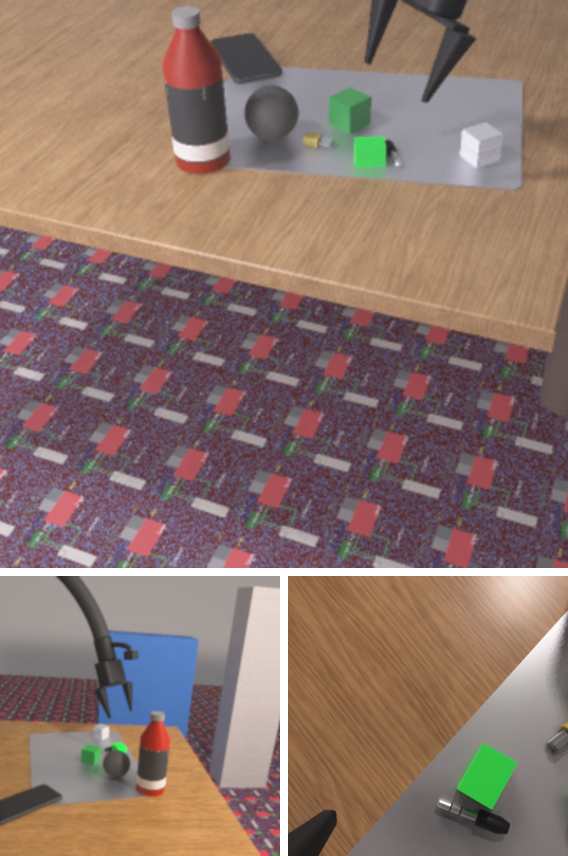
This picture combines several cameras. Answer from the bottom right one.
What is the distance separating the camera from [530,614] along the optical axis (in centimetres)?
27.4

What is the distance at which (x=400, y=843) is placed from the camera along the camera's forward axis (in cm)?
24.8

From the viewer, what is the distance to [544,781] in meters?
0.249

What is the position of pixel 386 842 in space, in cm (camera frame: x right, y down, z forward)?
(-2.9, 8.9, 24.8)

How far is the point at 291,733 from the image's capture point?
26.8 centimetres

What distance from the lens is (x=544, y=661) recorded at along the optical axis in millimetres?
264

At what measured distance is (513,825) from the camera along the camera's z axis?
0.245 m

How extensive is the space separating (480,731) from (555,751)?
5.8cm

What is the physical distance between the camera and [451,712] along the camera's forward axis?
0.264 meters

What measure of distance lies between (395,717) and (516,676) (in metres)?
0.099

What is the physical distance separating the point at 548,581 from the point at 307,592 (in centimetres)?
19.5

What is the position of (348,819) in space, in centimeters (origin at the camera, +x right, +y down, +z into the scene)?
(-5.6, 7.4, 25.5)

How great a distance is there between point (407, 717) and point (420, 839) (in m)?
0.088

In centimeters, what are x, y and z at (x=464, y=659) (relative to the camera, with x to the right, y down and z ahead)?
(2.9, -4.5, 27.0)

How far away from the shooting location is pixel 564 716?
0.256 metres

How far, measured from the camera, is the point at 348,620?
0.281m

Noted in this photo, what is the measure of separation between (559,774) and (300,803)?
19.0cm
